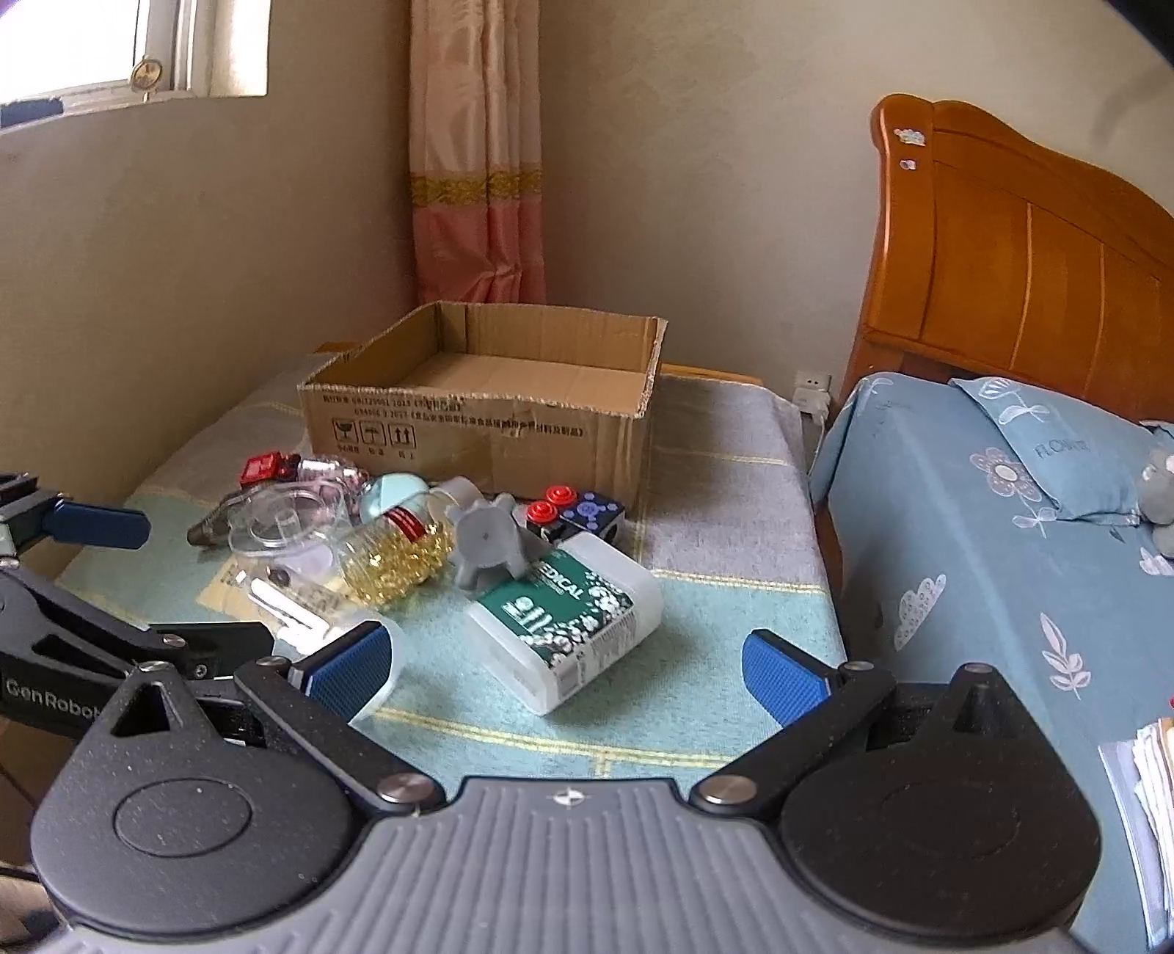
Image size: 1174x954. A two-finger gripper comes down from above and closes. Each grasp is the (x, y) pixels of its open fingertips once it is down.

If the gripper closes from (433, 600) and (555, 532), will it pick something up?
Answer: Yes

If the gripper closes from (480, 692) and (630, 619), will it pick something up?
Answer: No

